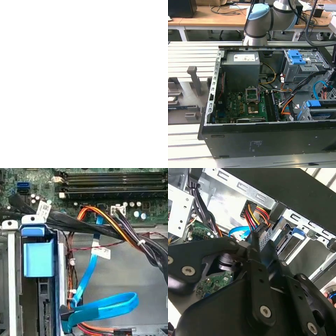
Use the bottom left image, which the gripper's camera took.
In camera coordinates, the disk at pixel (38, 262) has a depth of 19.4 cm.
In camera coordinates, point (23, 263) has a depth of 19.8 cm.
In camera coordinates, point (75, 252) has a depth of 35.2 cm.
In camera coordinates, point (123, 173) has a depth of 33.0 cm.
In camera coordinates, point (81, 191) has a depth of 32.7 cm.
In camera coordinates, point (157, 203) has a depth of 33.6 cm.
